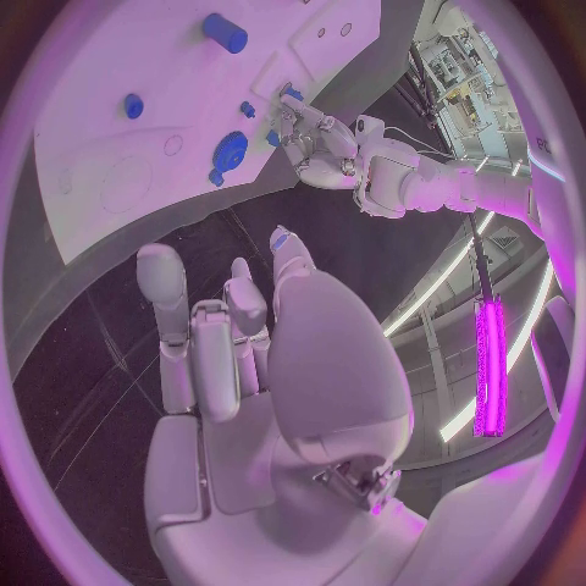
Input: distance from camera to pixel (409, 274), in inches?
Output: I'd say 41.4 inches.
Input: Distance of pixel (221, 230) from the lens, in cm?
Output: I'd estimate 85.2 centimetres.
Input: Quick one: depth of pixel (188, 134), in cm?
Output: Maybe 13.3 centimetres.
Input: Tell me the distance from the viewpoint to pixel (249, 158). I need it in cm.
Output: Estimated at 27.8 centimetres.
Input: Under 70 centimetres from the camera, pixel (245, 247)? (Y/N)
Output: N
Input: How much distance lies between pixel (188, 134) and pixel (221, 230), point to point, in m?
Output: About 0.775 metres apart.
